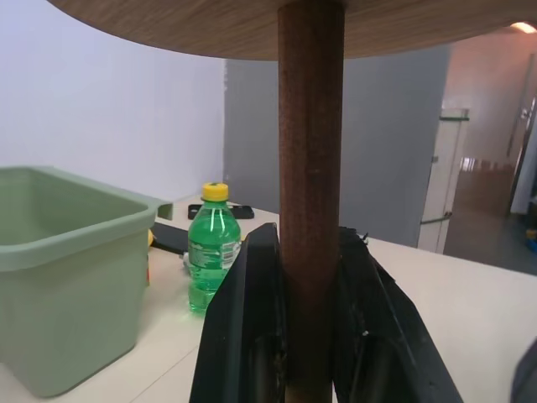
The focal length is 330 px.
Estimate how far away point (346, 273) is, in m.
0.07
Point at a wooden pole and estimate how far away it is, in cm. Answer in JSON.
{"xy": [310, 24], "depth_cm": 6.6}
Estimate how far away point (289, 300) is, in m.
0.07
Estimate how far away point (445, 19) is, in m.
0.08
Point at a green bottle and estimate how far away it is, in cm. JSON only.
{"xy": [215, 230], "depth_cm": 37.0}
